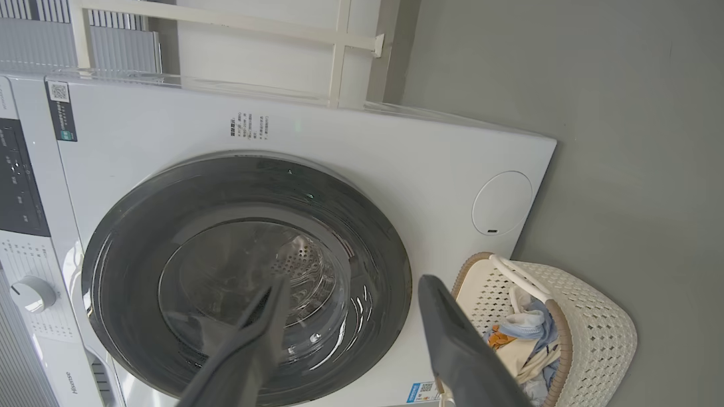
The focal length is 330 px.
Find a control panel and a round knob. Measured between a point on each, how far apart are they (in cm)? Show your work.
Control panel: pixel (1, 171), depth ≈ 37.9 cm
Round knob: pixel (33, 294), depth ≈ 44.3 cm
Difference across the image ≈ 16.1 cm
Depth difference = 44.3 − 37.9 = 6.4 cm
Distance = √(difference across the image² + depth difference²) = √(16.1² + 6.4²) = 17.3 cm
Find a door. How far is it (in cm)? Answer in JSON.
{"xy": [244, 278], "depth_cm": 53.2}
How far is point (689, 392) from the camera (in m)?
0.32
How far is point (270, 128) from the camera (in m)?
0.40
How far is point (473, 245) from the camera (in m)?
0.54
